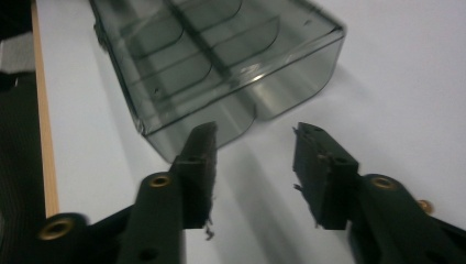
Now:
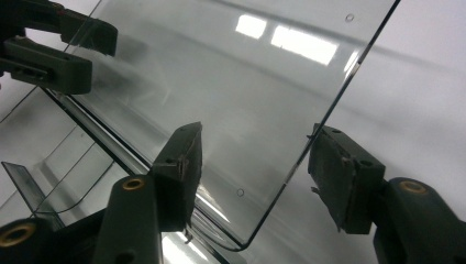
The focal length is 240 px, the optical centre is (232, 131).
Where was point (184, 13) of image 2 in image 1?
out of view
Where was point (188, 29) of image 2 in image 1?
out of view
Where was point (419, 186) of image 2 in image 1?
on the gripper
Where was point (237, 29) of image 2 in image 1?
out of view
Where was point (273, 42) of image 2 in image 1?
out of view
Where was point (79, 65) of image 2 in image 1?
moved
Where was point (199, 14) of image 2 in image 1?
out of view
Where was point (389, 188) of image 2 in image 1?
on the gripper
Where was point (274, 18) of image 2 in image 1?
out of view
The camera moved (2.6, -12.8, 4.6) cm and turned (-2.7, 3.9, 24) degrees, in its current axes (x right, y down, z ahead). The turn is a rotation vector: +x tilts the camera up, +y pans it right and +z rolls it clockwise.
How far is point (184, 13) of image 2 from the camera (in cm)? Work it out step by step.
Match in image 1: out of view, so can't triangulate
Estimated depth ~ 22.9 cm
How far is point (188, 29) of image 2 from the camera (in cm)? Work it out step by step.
Match in image 1: out of view, so can't triangulate
Estimated depth ~ 21.7 cm
